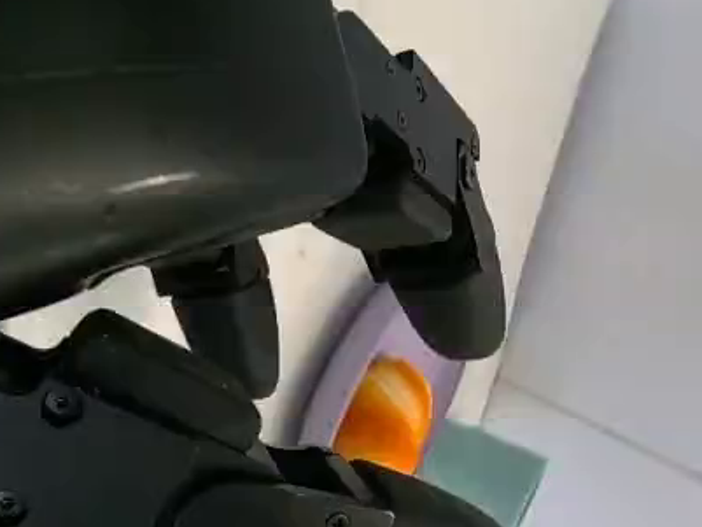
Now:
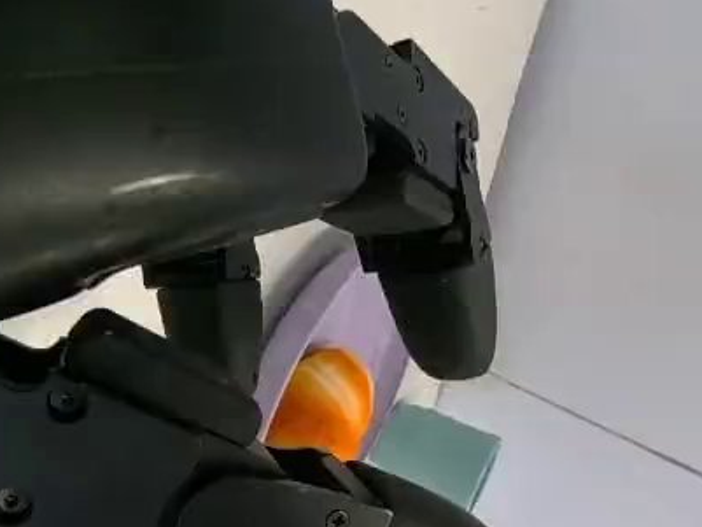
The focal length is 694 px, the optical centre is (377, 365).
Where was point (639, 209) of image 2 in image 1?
[685, 238]
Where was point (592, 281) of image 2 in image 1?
[637, 308]
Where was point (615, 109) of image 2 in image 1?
[662, 142]
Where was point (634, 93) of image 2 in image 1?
[681, 127]
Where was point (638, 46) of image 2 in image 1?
[685, 82]
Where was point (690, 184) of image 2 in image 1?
out of view
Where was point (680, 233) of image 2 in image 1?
out of view
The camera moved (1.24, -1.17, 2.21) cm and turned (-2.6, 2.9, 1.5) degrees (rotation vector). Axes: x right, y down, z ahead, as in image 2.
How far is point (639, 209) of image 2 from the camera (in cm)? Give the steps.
In image 1: (685, 238)
Lens distortion: small
Corrected for the turn = (685, 238) rotated by (2.6, -2.9, -1.5) degrees = (643, 201)
Parallax in y = 201 - 209 = -8 px, too small to triangulate
Depth ~ 57.5 cm
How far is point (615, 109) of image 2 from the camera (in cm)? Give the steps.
In image 1: (662, 142)
Lens distortion: small
Corrected for the turn = (662, 142) rotated by (2.6, -2.9, -1.5) degrees = (620, 104)
Parallax in x = 620 - 615 = 5 px, too small to triangulate
Depth ~ 55.4 cm
